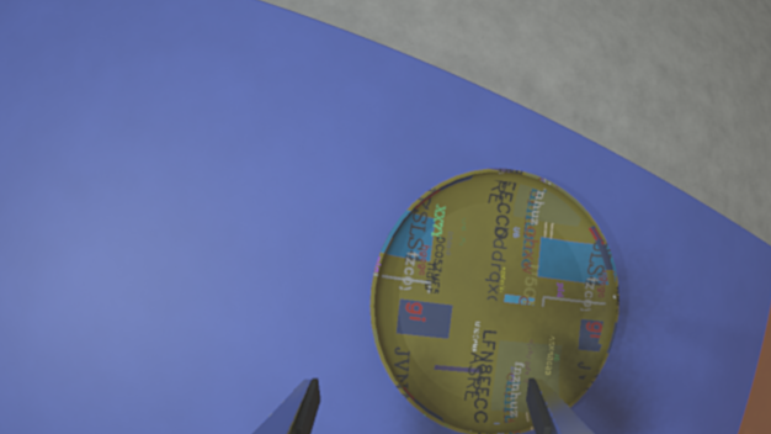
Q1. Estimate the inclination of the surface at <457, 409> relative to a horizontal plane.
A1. 27°

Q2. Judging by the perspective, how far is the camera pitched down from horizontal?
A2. 78°

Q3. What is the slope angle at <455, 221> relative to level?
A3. 0°

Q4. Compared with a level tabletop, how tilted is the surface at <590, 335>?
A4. 26°

